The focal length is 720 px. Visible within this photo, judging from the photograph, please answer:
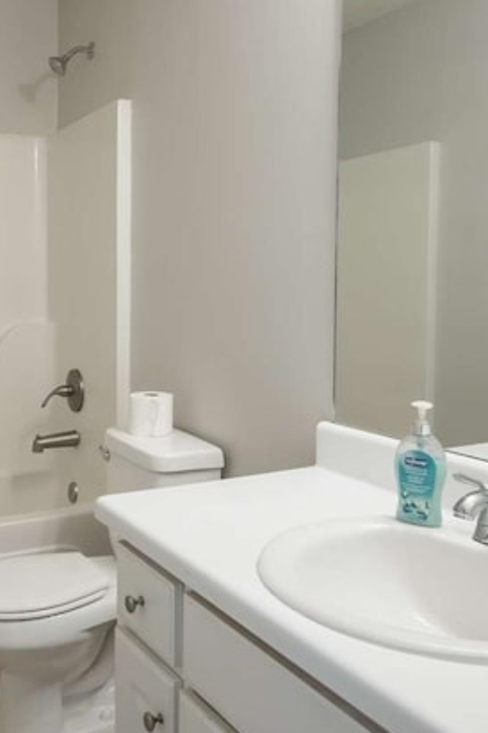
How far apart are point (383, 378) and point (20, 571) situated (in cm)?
114

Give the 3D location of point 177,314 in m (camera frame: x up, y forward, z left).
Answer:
(0.16, 2.12, 0.21)

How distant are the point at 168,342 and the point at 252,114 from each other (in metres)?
0.74

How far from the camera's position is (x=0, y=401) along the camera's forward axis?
114 inches

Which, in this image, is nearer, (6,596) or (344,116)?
(344,116)

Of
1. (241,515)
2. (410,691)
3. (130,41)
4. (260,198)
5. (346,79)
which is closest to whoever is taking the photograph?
(410,691)

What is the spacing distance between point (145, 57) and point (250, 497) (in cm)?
154

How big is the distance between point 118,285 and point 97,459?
2.03 ft

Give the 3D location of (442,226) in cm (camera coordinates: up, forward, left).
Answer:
(25, 131, -34)

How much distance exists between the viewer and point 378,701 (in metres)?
0.73

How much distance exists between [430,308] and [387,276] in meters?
0.12

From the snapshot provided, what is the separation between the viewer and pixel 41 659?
1.80 m

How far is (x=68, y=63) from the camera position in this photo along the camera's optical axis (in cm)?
280

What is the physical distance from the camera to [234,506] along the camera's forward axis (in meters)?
1.28

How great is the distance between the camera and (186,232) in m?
2.05

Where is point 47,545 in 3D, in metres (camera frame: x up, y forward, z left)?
(-0.61, 2.46, 0.69)

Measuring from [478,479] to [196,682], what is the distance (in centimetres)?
55

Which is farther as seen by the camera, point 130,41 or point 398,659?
point 130,41

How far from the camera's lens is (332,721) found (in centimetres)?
82

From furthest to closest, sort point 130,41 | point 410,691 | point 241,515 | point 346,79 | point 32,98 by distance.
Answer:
1. point 32,98
2. point 130,41
3. point 346,79
4. point 241,515
5. point 410,691

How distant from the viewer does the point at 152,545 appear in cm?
113

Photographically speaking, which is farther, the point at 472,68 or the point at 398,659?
the point at 472,68

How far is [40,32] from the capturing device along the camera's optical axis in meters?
2.87
